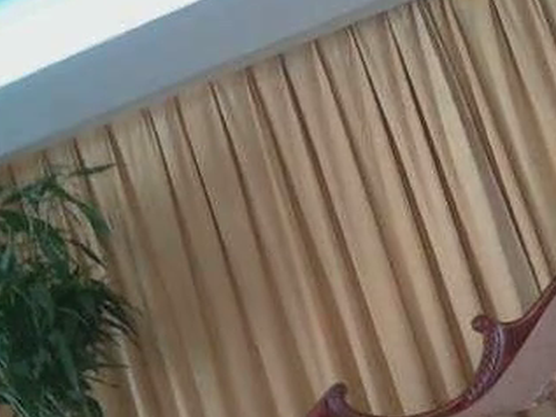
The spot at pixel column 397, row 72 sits 3.00 m from the camera.
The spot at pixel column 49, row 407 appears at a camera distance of 2.54 m.
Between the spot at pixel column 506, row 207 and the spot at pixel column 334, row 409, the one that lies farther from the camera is the spot at pixel column 506, row 207.
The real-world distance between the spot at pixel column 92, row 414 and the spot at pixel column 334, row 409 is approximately 0.98 m.
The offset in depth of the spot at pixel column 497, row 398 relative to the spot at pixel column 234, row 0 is -0.37 m.
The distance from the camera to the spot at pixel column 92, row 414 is 2.70 m.
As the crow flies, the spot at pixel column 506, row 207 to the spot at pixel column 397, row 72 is 0.75 m.
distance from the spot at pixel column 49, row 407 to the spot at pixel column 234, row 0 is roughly 1.58 m
